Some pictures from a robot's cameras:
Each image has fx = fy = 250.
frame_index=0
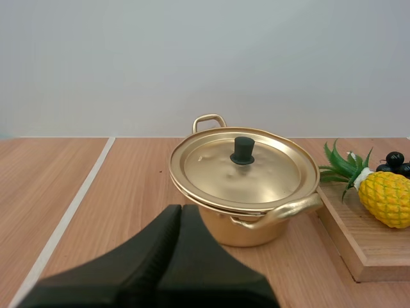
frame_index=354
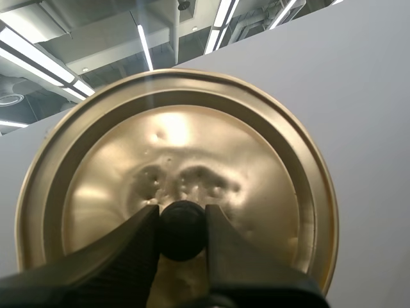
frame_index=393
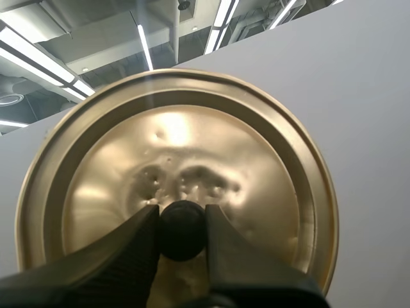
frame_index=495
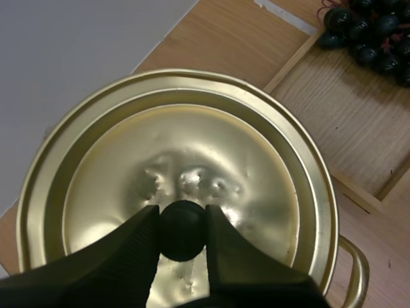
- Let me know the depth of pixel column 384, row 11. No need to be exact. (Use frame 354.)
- Seen from the camera, pixel column 384, row 11 lies at a depth of 10 inches.
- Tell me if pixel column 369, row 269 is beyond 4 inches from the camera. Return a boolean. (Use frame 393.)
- True
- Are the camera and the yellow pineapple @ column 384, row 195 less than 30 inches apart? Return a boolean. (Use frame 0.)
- True
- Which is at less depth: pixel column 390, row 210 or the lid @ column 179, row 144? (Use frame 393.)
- Between pixel column 390, row 210 and the lid @ column 179, row 144, the one that comes first in depth is the lid @ column 179, row 144.
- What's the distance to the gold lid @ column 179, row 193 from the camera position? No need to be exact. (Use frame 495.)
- The estimated depth of the gold lid @ column 179, row 193 from the camera is 6 inches.
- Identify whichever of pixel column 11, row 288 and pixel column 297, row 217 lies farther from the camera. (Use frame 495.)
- When pixel column 11, row 288 and pixel column 297, row 217 are compared by camera distance, the farther is pixel column 297, row 217.
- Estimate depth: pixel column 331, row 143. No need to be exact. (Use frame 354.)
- Seen from the camera, pixel column 331, row 143 lies at a depth of 9 inches.
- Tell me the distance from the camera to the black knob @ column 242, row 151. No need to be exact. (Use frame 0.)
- The photo places the black knob @ column 242, row 151 at a depth of 11 inches.
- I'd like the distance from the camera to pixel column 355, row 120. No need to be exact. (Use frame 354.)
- Seen from the camera, pixel column 355, row 120 lies at a depth of 9 inches.
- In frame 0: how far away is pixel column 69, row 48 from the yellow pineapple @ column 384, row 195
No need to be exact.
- The Euclidean distance from the yellow pineapple @ column 384, row 195 to pixel column 69, row 48 measures 19 inches.
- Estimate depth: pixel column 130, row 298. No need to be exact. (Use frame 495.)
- Judging by eye, pixel column 130, row 298 is 3 inches from the camera.
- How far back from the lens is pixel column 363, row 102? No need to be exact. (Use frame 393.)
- The z-distance from the camera to pixel column 363, row 102 is 9 inches.
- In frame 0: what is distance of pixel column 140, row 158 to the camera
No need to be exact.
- The estimated depth of pixel column 140, row 158 from the camera is 17 inches.
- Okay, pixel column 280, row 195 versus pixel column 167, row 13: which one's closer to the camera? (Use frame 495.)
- Of pixel column 167, row 13 and pixel column 280, row 195, the one nearer the lens is pixel column 280, row 195.
